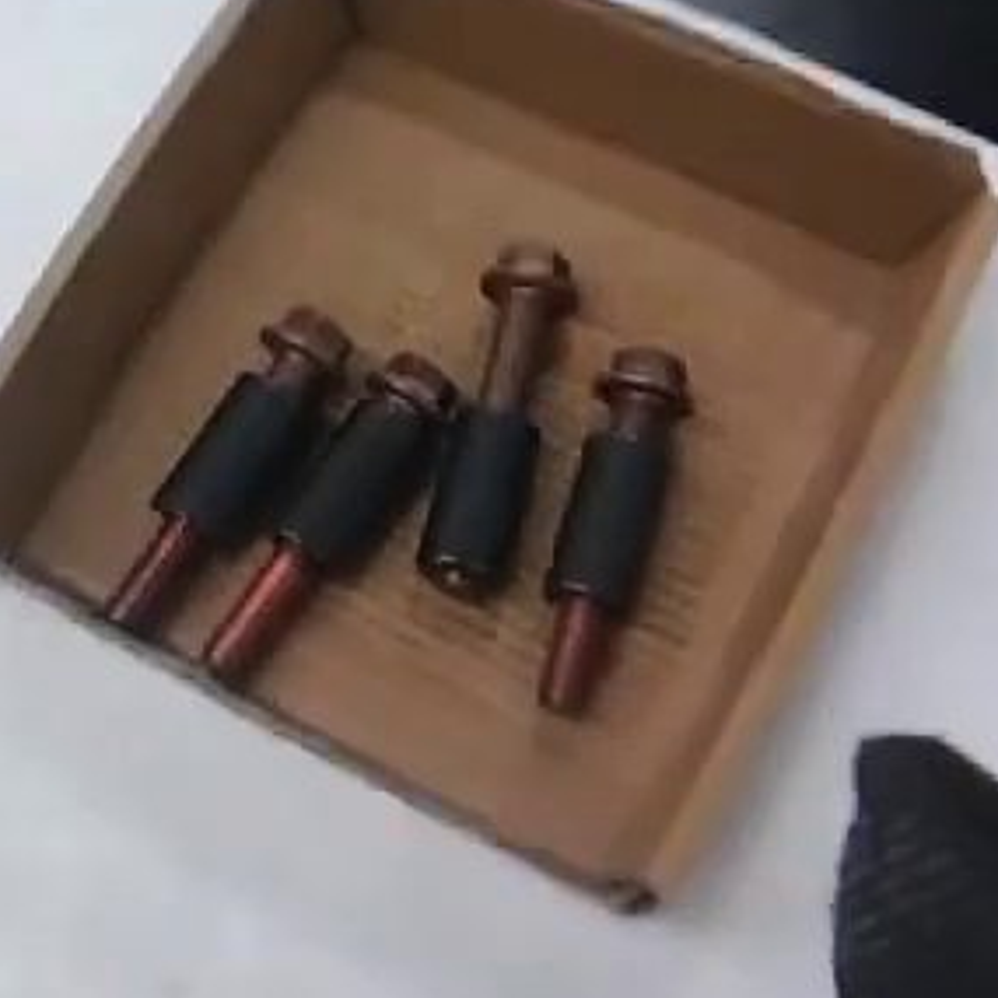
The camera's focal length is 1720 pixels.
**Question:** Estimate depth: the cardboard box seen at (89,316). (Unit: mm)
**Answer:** 347 millimetres.

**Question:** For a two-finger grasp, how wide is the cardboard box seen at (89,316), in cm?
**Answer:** 15.8 centimetres.

